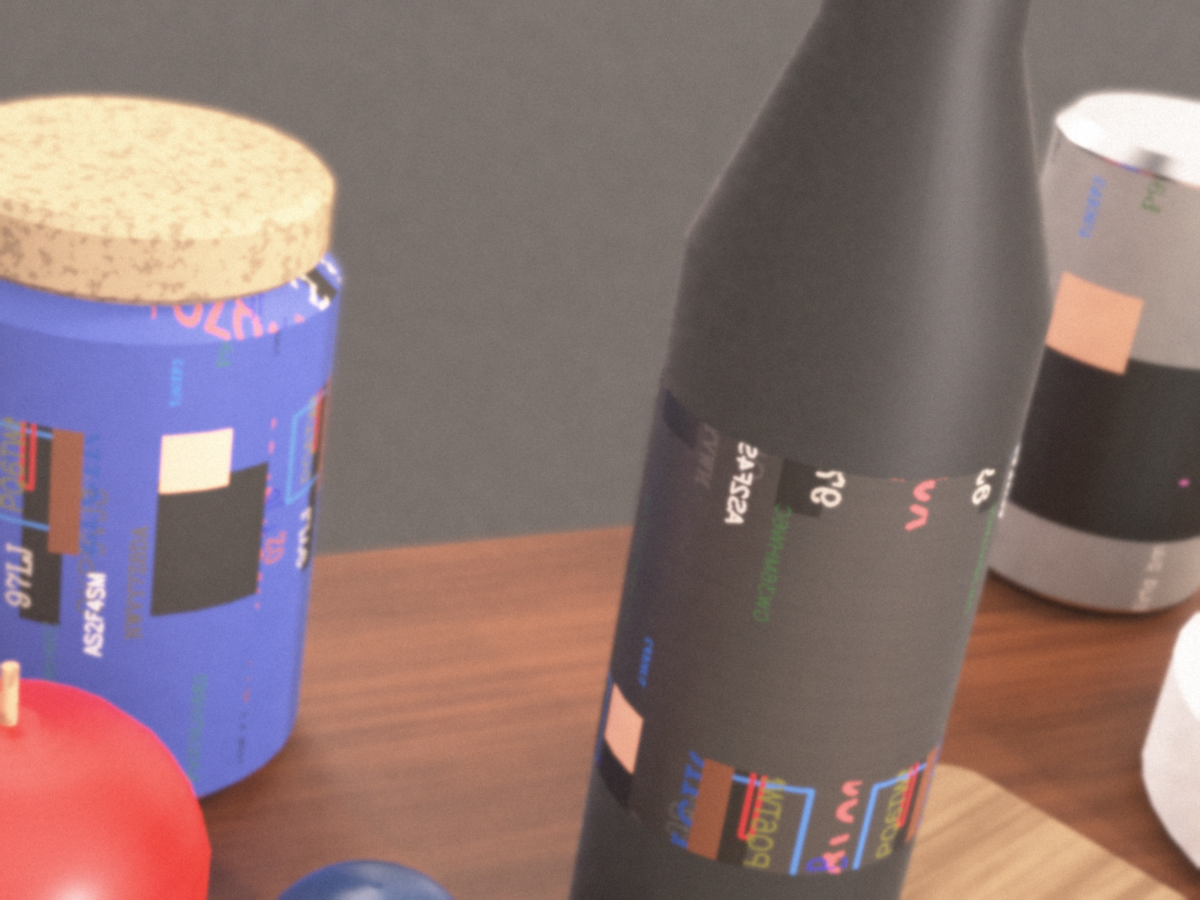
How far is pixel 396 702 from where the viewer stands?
45.2 cm

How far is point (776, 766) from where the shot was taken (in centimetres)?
33.9

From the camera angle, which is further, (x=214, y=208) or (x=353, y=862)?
(x=214, y=208)

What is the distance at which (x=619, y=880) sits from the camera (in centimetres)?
36.3

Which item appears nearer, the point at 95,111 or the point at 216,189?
the point at 216,189

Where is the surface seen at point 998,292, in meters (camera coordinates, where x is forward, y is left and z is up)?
(0.311, -0.060, 0.024)

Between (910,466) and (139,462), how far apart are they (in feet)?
0.45

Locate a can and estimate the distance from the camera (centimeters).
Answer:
(1114,370), 50.5 centimeters

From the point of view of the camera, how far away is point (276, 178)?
378mm

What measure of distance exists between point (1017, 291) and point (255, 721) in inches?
6.97

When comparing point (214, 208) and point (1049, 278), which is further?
point (214, 208)

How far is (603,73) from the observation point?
3288 mm

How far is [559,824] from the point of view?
0.42 meters

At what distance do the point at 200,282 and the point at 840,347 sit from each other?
11.5 cm

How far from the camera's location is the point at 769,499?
32.1 centimetres

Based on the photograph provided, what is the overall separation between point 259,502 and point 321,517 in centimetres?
146.6

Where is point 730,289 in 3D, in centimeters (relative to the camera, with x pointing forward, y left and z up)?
(31.6, -2.0, 2.4)

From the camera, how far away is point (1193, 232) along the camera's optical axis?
1.598ft
